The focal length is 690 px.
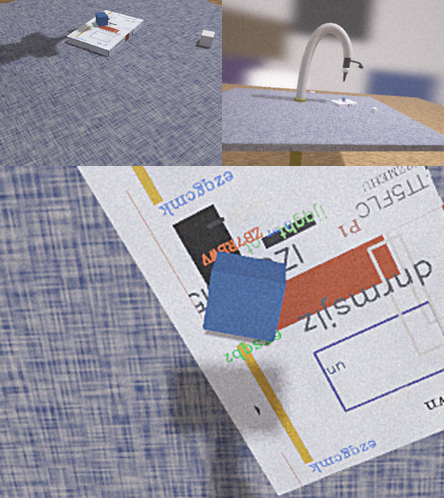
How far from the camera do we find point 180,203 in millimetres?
268

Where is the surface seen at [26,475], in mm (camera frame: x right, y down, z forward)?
(-98, 72, 348)

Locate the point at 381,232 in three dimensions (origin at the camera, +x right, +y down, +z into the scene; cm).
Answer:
(6.3, -3.9, 26.6)

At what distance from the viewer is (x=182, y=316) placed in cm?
28.8

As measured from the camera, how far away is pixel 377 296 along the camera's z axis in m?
0.276

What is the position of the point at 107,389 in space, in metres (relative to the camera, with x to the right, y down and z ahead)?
(-0.053, 0.027, 0.324)

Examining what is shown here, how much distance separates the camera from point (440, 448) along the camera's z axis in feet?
1.053

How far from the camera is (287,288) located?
278 millimetres

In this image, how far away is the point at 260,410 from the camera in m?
0.302

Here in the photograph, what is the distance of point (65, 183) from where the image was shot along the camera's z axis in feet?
0.939

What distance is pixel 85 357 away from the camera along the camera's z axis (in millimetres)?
318

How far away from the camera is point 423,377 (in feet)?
0.949
